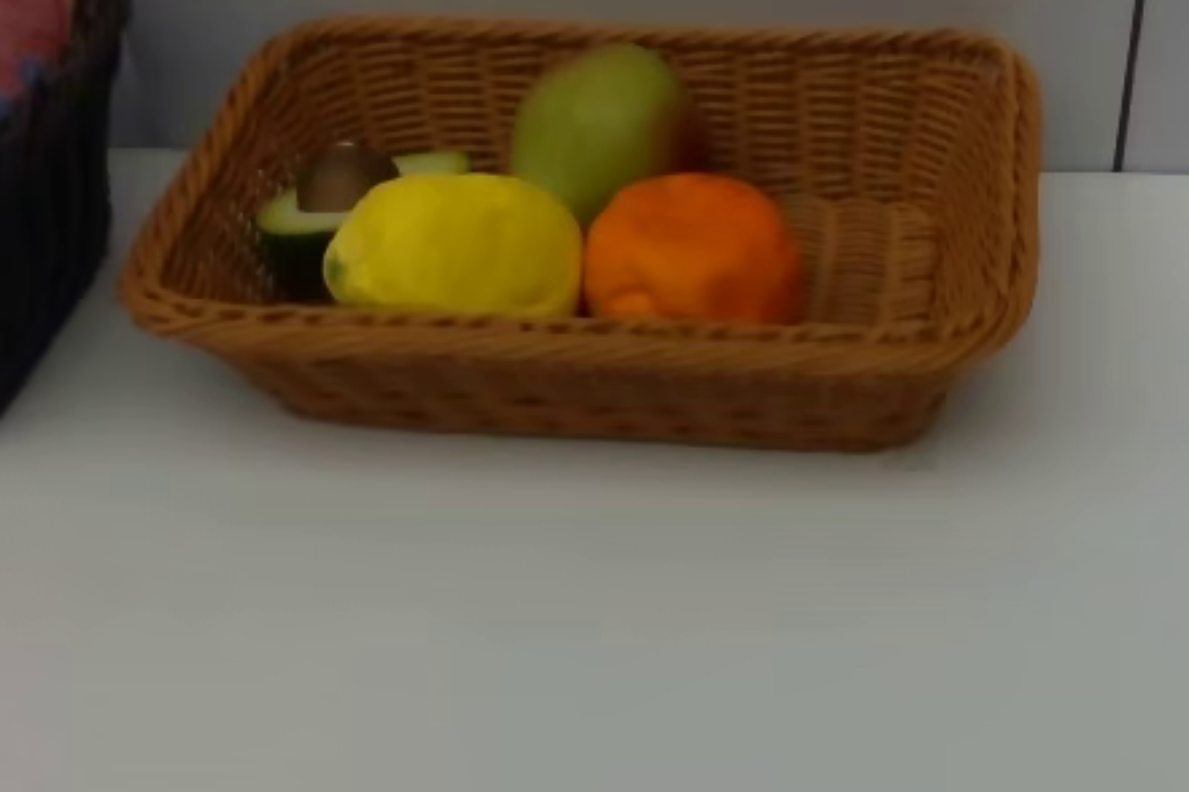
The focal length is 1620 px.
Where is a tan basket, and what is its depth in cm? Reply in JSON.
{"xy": [909, 278], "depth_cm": 60.8}
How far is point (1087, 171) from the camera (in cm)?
67.3
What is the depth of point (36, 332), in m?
0.590
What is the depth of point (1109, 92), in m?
0.647
